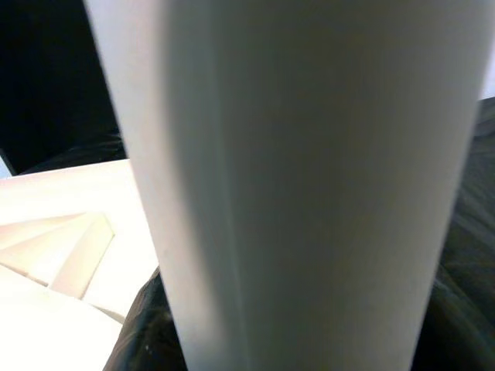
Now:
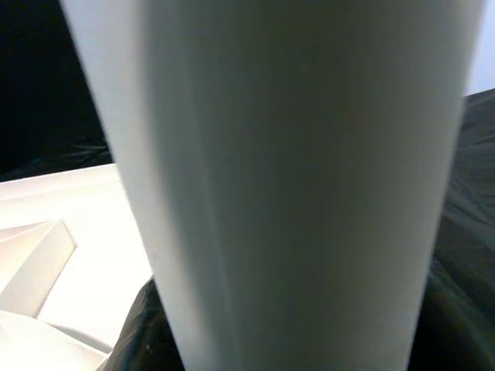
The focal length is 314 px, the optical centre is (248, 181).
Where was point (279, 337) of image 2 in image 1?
out of view
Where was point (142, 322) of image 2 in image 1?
on the gripper
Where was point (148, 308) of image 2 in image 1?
on the gripper
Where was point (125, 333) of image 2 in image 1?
on the gripper
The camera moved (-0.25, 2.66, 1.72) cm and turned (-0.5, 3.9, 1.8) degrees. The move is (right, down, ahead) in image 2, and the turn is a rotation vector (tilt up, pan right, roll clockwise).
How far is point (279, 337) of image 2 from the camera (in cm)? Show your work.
Same point in image 1: out of view, so can't triangulate
Depth ≈ 5.8 cm
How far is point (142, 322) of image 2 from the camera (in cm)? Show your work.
Same point in image 1: it moves with the camera, so can't triangulate
Depth ≈ 6.5 cm
